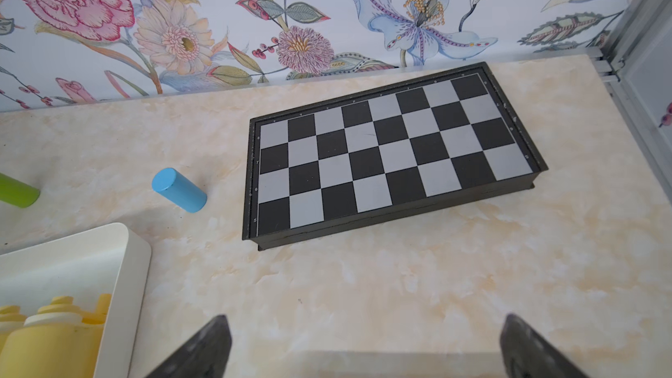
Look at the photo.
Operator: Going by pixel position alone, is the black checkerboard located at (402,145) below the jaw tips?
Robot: No.
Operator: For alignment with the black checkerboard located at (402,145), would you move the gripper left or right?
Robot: The black checkerboard? right.
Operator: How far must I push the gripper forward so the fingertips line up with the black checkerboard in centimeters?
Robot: Roughly 23.5cm.
